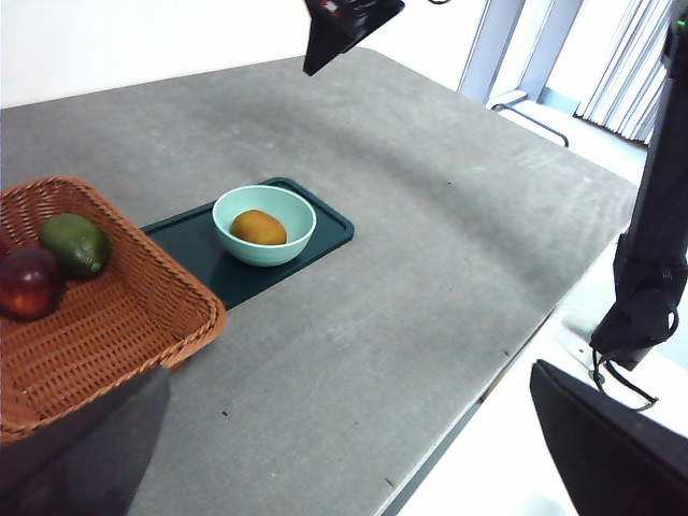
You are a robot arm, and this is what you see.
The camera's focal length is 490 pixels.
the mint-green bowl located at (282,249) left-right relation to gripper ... left
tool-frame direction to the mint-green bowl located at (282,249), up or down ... down
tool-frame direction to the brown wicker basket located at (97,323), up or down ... down
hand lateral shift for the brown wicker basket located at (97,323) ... left by 24.9 cm
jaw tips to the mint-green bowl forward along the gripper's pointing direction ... 42.2 cm
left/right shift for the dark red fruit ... left by 29.0 cm
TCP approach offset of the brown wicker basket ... 32.0 cm
